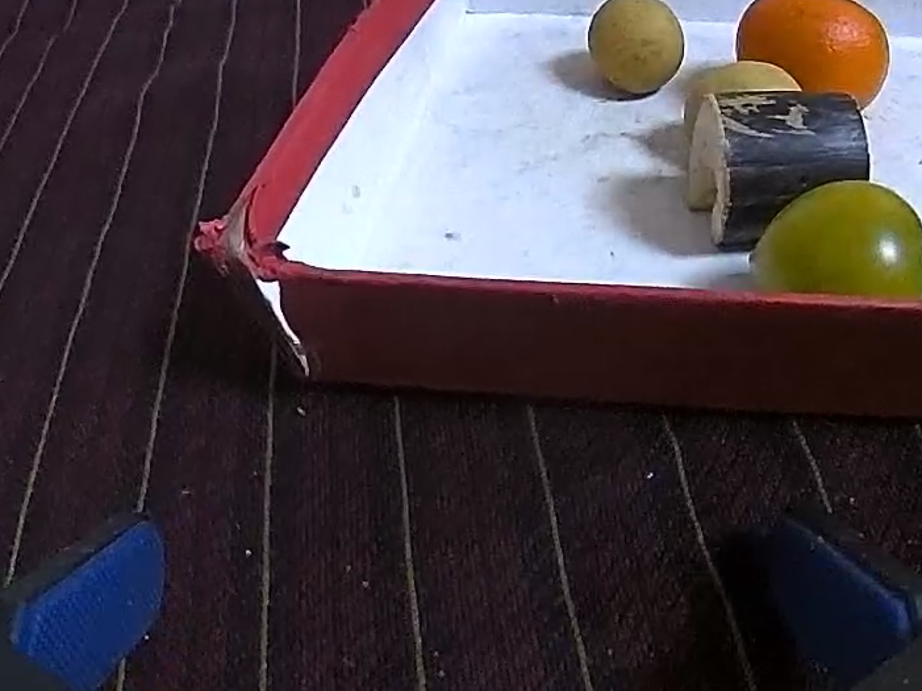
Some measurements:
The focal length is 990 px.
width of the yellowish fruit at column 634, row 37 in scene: 0.027 meters.
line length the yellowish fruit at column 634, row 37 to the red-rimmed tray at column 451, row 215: 0.080 meters.
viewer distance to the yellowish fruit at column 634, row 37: 0.267 meters.
